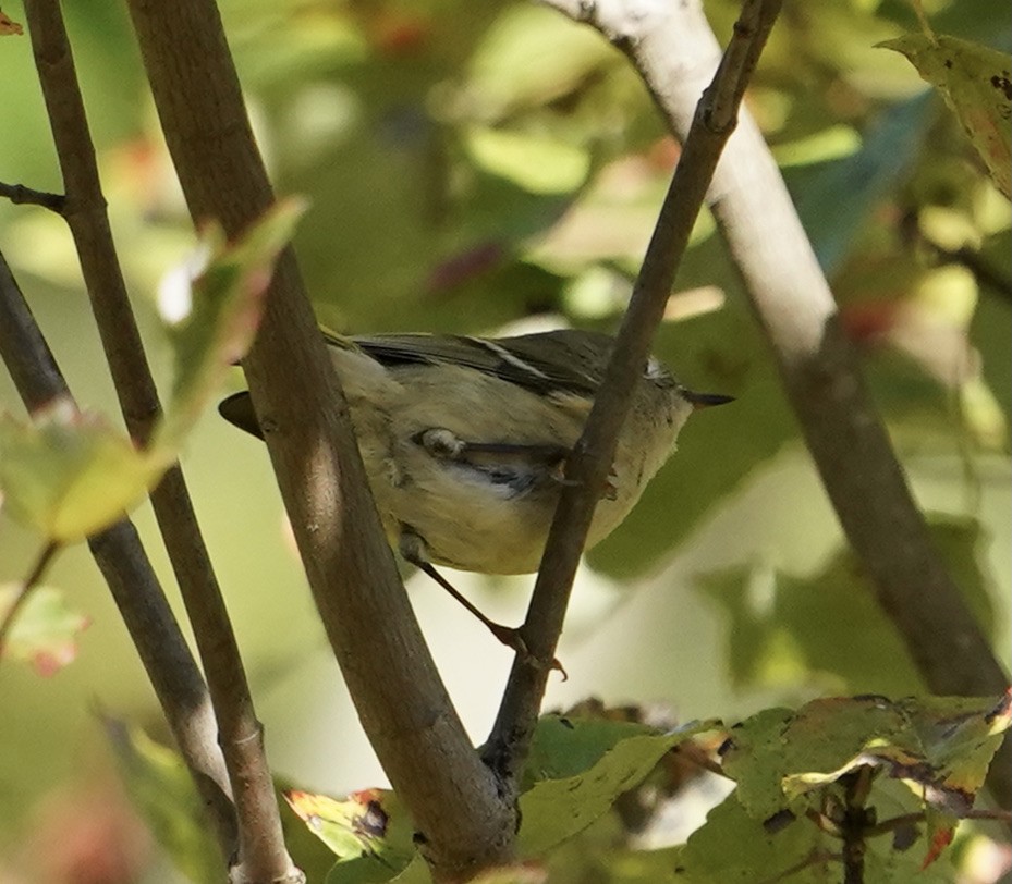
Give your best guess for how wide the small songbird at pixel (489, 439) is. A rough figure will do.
44 millimeters
